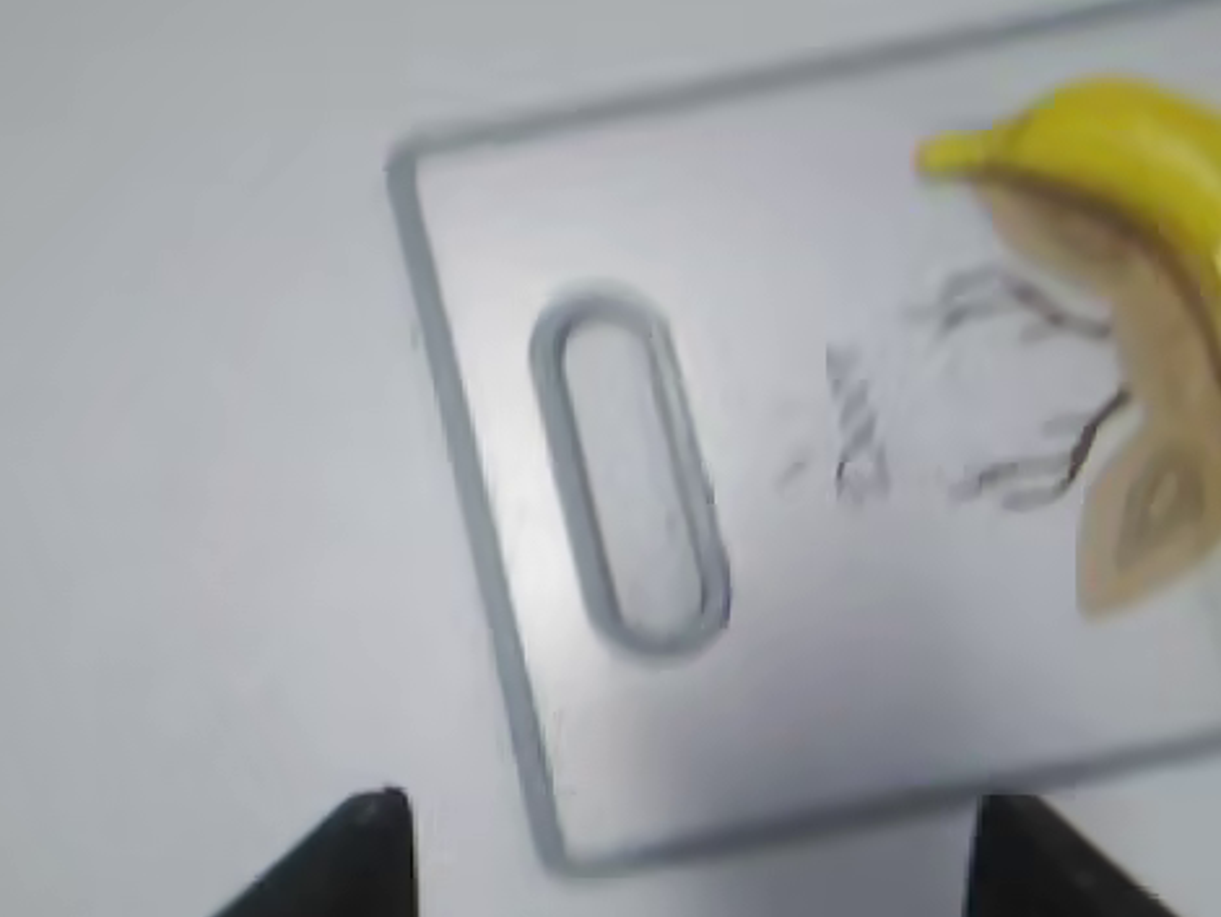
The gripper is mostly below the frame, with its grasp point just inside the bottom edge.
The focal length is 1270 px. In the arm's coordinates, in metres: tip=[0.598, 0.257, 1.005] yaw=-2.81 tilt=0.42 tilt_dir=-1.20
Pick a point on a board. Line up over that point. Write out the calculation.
Board: at (609, 796)
Spot straight below the gripper: (693, 721)
Error right in the image ≈ -0.023 m
Error up in the image ≈ -0.021 m
Image right, in the arm's axes = (cos(yaw), sin(yaw)) = (cos(-2.81), sin(-2.81)) = (-0.946, -0.326)
Image up, in the arm's axes = (-sin(yaw), cos(yaw)) = (0.326, -0.946)
Move = error right × image right + error up × image up = -0.023 × (-0.946, -0.326) + (-0.021) × (0.326, -0.946) = (0.015, 0.027) m
Goal = tip + move = (0.598, 0.257) + (0.015, 0.027) = (0.613, 0.284) m
Length of the move = √(0.015² + 0.027²) = 0.031 m
Lined up already (within 0.02 m)? 0.031 ≥ 0.02, so no
